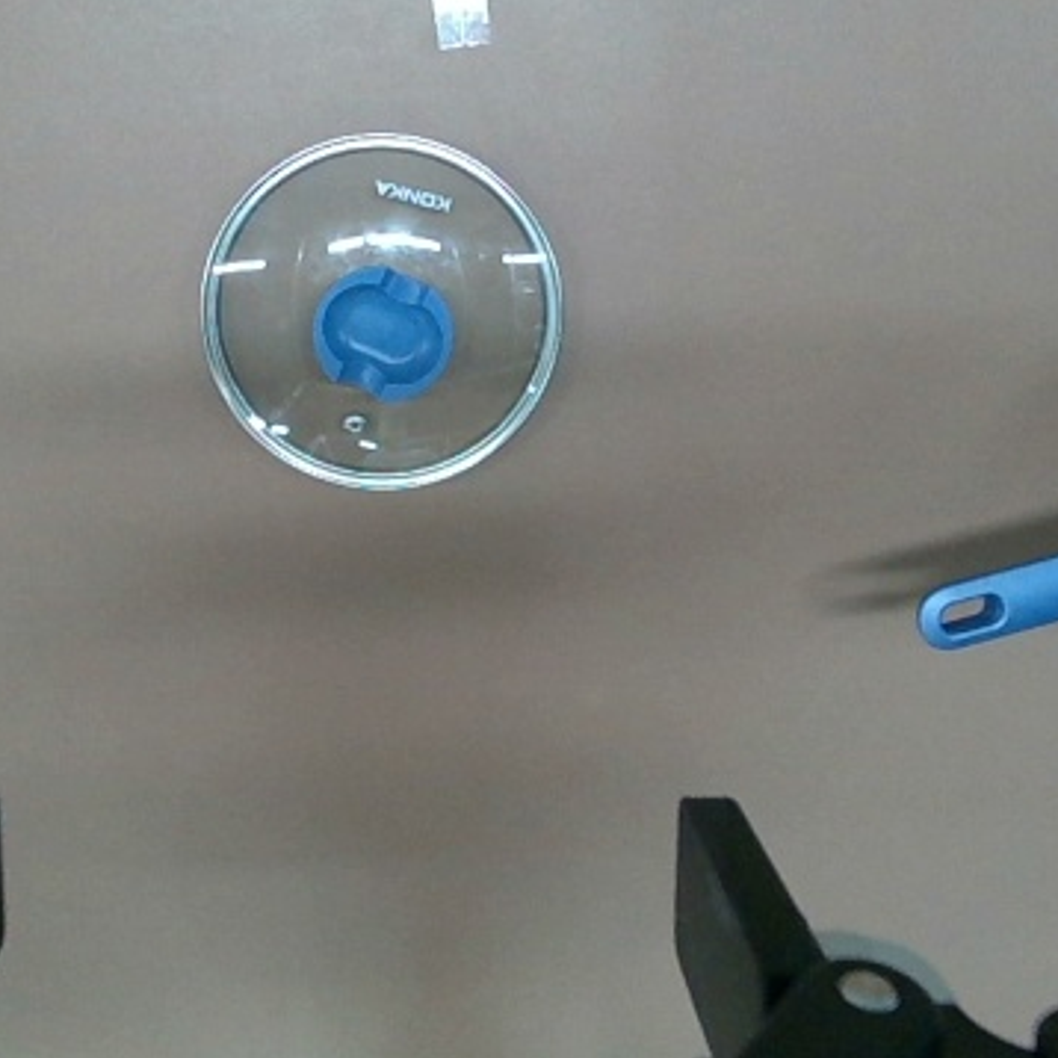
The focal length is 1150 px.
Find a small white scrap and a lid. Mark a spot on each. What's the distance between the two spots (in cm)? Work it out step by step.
Small white scrap: pixel (468, 10), depth ≈ 52.7 cm
Lid: pixel (382, 314), depth ≈ 50.3 cm
Offset in the image plane ≈ 14.7 cm
Depth offset = 52.7 - 50.3 = 2.4 cm
Total distance = √(offset in the image plane² + depth offset²) = √(14.7² + 2.4²) = 14.9 cm
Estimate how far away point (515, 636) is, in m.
0.591
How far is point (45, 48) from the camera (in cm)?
52.6
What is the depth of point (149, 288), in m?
0.549
